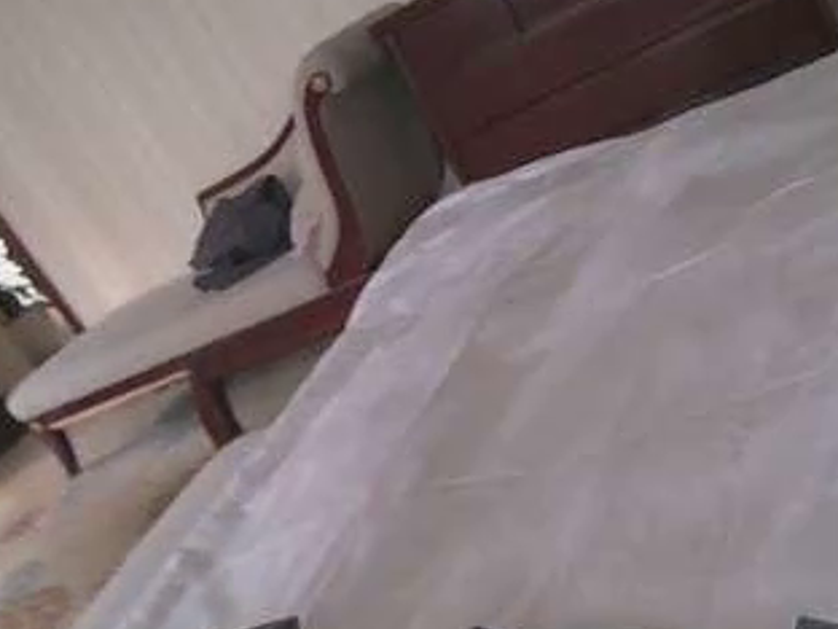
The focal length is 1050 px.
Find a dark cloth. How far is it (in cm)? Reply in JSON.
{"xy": [248, 229], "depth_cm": 338.9}
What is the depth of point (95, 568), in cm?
298.1
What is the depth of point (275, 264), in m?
3.377
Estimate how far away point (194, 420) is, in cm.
374.2
